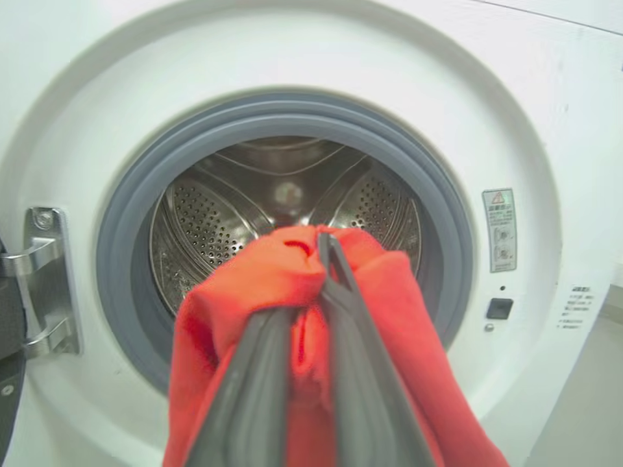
Estimate how far from the lens the drum @ 209,221 is. Reply in plain English.
=> Looks like 67.8 centimeters.
Camera-to-pixel 237,184 range? Reply in plain English.
=> It's 63.6 centimeters away.
At what distance from the camera does pixel 551,447 appear? Reply in plain English.
=> Roughly 70.3 centimeters.
Where along the depth axis is pixel 492,421, counting from the camera? Reply in plain English.
=> 34.4 centimeters from the camera.
Can you tell if pixel 22,308 is closer to the camera than pixel 464,335? Reply YES or NO.
=> YES
